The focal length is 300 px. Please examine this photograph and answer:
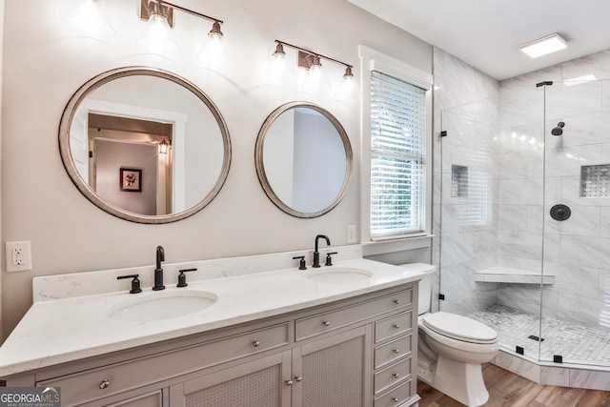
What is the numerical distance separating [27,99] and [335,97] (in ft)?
5.33

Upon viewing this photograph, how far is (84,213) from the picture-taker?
1299mm

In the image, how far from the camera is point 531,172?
10.8 feet

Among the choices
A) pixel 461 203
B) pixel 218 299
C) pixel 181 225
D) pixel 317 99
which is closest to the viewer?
pixel 218 299

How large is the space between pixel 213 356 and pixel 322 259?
3.37ft

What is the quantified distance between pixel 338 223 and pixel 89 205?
1.43 meters

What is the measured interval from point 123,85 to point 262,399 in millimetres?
1487

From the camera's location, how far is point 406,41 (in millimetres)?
2527

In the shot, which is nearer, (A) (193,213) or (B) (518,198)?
(A) (193,213)

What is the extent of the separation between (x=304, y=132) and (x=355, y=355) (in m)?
1.33

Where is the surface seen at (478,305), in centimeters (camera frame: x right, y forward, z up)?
(189, 330, -111)

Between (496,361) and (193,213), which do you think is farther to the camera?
(496,361)

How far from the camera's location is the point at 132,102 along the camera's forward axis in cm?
142

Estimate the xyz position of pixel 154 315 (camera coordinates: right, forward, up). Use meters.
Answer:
(-0.65, 1.32, -0.49)

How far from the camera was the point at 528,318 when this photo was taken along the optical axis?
3.16m

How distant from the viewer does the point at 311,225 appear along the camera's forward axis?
6.53 feet

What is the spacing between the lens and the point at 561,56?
2977 millimetres

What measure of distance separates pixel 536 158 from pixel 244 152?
321cm

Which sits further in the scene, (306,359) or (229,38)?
(229,38)

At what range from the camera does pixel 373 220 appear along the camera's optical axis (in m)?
2.30

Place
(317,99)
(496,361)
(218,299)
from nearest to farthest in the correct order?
(218,299) < (317,99) < (496,361)

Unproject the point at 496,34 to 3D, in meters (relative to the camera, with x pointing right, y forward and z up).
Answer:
(1.62, 2.58, 1.43)

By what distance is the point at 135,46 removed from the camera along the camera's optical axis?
1401mm
